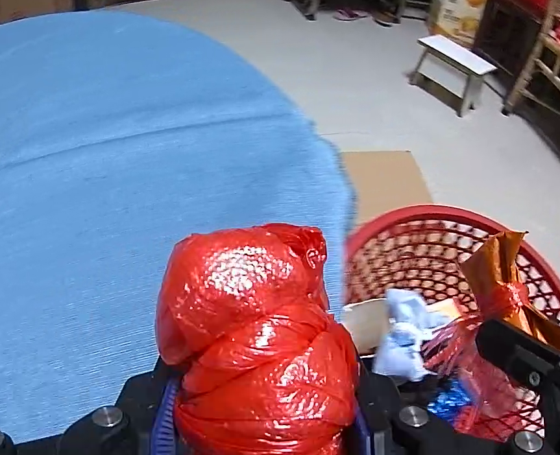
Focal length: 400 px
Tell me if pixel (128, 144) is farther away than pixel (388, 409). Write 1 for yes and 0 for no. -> 1
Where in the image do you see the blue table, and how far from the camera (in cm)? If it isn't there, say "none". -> (10, 210), 23 cm
